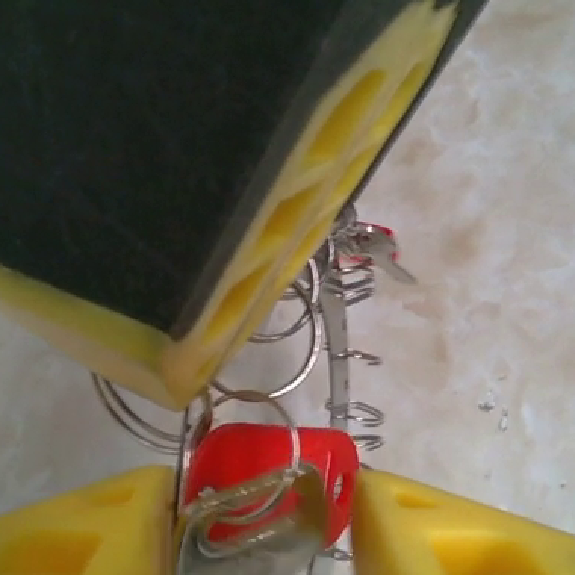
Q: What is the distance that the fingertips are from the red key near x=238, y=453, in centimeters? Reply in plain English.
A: The Euclidean distance from the gripper fingertips to the red key near x=238, y=453 is 0.9 cm.
